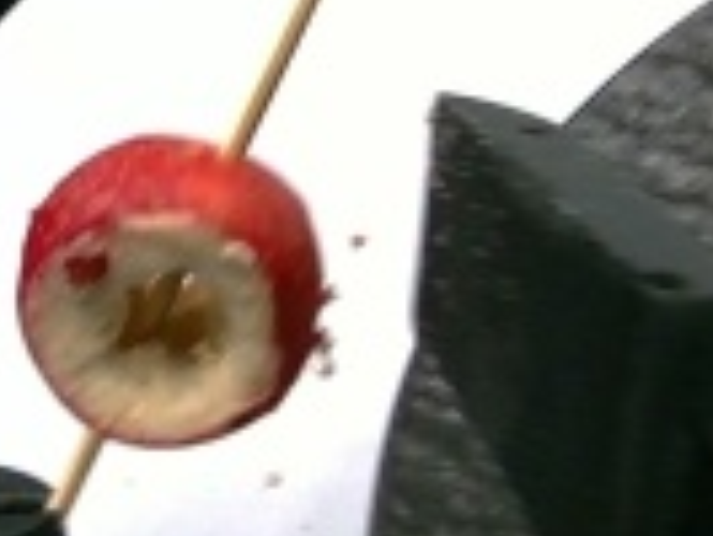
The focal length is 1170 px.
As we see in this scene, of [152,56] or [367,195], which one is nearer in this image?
[367,195]

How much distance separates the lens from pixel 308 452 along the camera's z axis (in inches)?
8.54

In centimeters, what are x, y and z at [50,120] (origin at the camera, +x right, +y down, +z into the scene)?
(-9.9, -4.7, 36.8)

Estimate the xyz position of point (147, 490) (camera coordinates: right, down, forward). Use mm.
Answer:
(-41, 43, 230)

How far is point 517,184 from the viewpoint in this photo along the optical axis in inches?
3.46

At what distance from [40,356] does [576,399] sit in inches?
2.16

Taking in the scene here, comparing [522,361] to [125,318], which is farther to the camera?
[125,318]

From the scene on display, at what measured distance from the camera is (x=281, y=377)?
0.379 ft

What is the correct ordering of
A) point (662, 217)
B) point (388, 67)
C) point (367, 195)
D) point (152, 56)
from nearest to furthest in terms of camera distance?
point (662, 217), point (367, 195), point (388, 67), point (152, 56)

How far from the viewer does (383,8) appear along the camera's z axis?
0.308 m

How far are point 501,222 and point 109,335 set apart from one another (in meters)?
0.043

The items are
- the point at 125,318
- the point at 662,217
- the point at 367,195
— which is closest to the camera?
the point at 662,217

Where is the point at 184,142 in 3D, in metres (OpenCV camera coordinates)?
(-0.017, -0.012, 0.115)

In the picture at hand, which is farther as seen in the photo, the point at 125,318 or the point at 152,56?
the point at 152,56

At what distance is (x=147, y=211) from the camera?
10.9 cm

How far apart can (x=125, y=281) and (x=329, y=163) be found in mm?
165

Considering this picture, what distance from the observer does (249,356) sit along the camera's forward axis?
4.48 inches

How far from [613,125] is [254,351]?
10.6cm

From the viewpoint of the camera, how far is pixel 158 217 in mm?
109

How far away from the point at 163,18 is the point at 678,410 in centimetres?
32.4

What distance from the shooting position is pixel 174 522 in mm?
221

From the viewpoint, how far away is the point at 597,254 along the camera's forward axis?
78 mm

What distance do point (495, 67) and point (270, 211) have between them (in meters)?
0.164
